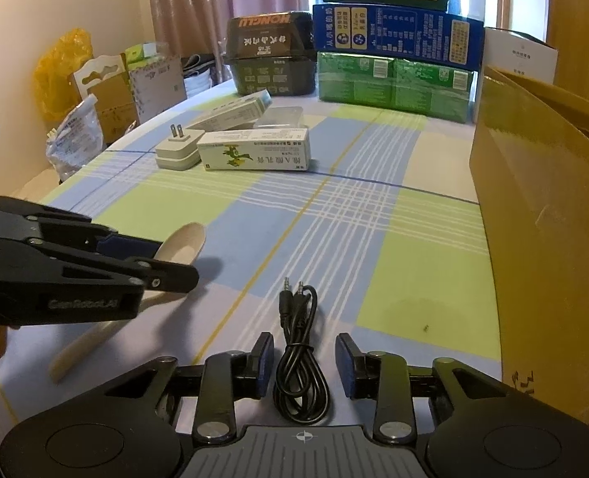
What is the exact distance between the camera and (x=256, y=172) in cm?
33.8

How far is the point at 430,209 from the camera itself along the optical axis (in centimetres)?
26.5

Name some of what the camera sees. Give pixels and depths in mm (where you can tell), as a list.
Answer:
- glossy black coiled audio cable [301,373]
- spoon [182,242]: 212 mm

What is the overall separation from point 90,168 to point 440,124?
56.1 centimetres

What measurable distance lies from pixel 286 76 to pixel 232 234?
1.355ft

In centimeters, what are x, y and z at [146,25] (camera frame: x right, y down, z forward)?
(-95.5, -140.8, 150.4)

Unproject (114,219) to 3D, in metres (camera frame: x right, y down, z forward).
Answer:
(-0.189, -0.024, 0.291)

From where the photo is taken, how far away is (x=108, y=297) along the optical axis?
111mm

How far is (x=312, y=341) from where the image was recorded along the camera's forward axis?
17.1cm

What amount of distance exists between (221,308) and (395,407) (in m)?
0.151

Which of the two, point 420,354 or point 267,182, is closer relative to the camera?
point 420,354

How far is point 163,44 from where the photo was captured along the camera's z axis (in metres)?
1.200

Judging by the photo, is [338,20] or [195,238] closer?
[195,238]

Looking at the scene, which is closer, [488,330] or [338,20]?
[488,330]

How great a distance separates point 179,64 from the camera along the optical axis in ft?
4.051

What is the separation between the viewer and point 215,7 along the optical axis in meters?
1.264

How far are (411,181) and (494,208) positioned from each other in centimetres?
10.3

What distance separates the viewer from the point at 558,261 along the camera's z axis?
0.100m
